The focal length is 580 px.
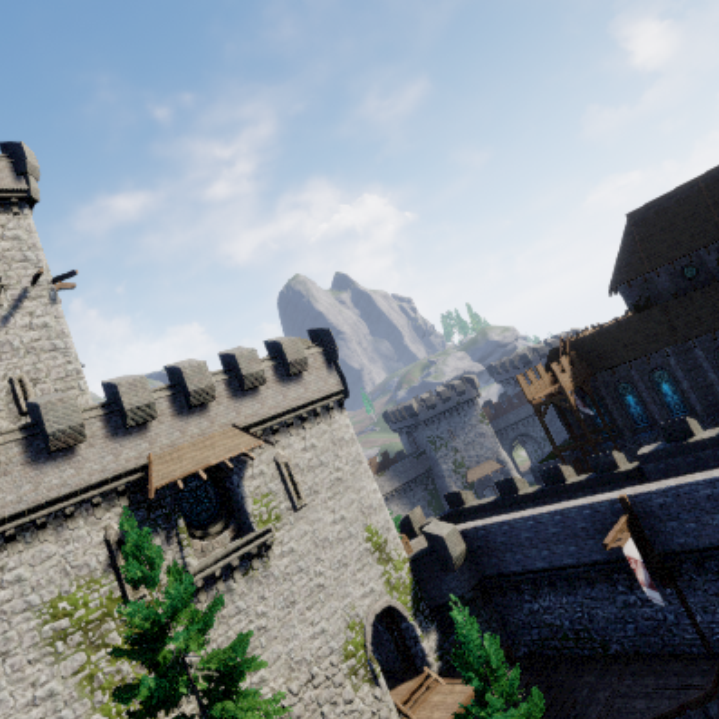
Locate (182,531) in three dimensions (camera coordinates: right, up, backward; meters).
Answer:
(-7.11, -6.67, -23.41)

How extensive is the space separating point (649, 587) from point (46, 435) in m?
23.9

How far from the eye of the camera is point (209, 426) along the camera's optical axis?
25558 millimetres

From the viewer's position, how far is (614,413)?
5172 cm

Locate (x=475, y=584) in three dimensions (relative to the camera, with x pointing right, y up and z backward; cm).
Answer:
(588, -1150, -3245)

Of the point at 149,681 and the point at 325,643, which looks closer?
the point at 149,681

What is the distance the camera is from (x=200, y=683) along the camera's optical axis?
1835cm

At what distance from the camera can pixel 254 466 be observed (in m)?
27.0

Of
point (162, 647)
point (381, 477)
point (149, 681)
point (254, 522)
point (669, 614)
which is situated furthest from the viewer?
point (381, 477)

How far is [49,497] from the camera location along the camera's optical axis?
20.2m

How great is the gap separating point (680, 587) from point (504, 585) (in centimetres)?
860

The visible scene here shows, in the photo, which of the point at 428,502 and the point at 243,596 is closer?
the point at 243,596

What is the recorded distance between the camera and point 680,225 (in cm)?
4909

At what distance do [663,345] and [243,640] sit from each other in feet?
136

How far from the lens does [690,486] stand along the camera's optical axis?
25.6 meters

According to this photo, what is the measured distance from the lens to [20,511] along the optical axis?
1945cm

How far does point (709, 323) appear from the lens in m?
46.0

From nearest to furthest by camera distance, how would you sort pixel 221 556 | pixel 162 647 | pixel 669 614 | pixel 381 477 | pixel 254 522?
pixel 162 647, pixel 221 556, pixel 254 522, pixel 669 614, pixel 381 477

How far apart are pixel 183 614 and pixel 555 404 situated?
39.3 m

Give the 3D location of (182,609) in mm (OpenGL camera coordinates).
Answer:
(-5485, -7487, -18322)

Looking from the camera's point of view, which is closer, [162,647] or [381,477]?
[162,647]

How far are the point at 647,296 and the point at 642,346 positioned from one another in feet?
16.1

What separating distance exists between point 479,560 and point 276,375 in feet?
48.7
